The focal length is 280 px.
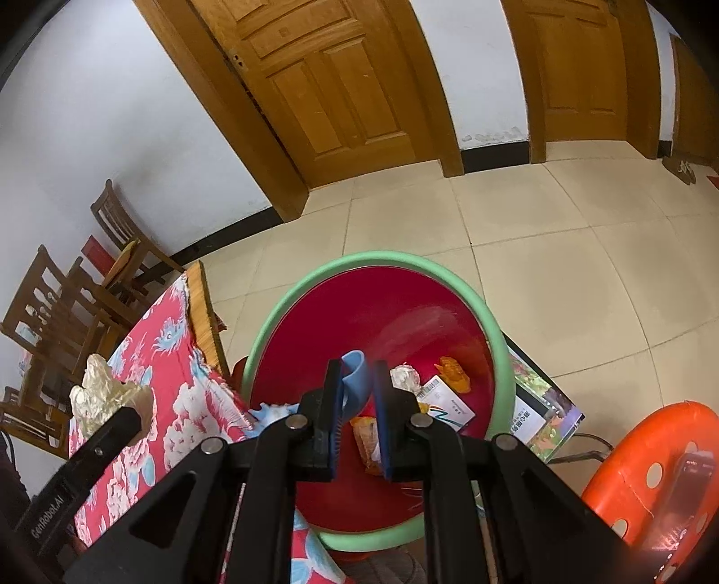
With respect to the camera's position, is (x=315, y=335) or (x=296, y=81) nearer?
(x=315, y=335)

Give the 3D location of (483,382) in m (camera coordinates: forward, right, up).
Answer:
(0.324, 0.166, -0.111)

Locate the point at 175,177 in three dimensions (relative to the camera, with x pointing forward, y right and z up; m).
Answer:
(1.219, -1.034, 0.686)

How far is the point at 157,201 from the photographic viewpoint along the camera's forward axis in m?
1.332

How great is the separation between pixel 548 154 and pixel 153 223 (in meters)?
2.430

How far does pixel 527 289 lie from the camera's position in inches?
28.38

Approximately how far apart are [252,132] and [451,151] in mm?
960

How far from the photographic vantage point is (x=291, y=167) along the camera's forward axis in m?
1.422

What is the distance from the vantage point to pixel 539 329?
640 millimetres

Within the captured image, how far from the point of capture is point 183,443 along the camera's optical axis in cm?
19.0

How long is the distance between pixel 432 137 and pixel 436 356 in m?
1.250

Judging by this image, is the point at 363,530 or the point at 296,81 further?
the point at 296,81

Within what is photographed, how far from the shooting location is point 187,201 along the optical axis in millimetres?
1361

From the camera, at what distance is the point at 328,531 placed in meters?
0.131

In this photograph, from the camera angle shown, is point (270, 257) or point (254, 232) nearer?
point (270, 257)

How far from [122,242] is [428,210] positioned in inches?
80.84

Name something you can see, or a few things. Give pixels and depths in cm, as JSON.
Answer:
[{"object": "green-rimmed red bin", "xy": [494, 332], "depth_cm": 16.5}]

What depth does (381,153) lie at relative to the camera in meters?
1.331
